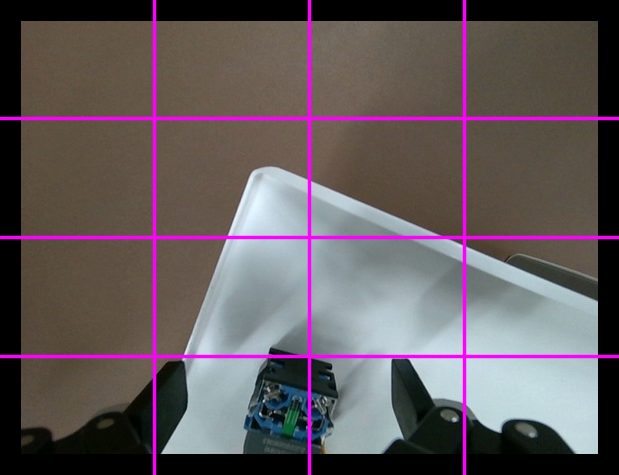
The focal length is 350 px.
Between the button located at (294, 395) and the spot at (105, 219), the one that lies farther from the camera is the spot at (105, 219).
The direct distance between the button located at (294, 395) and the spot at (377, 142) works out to 21 cm.
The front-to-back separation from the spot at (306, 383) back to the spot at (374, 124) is 12 cm.
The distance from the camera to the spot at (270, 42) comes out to 27 cm.
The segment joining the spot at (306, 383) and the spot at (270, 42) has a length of 24 cm.
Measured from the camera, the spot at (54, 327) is 30 cm away.
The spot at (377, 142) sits 29 cm from the camera.
